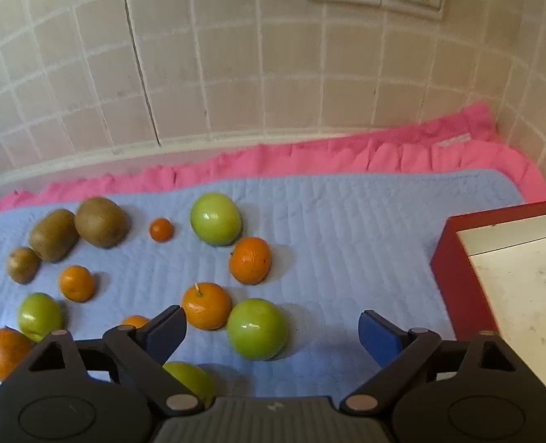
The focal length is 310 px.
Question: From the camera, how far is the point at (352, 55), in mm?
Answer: Roughly 332 mm from the viewpoint.

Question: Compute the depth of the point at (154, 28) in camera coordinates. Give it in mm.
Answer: About 297 mm.

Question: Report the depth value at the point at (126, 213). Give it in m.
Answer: About 0.344 m.

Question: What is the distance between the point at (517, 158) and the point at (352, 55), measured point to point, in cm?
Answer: Approximately 25.9 cm.

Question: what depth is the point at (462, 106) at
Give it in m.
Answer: Roughly 0.370 m.

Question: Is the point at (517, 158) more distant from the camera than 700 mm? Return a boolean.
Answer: False

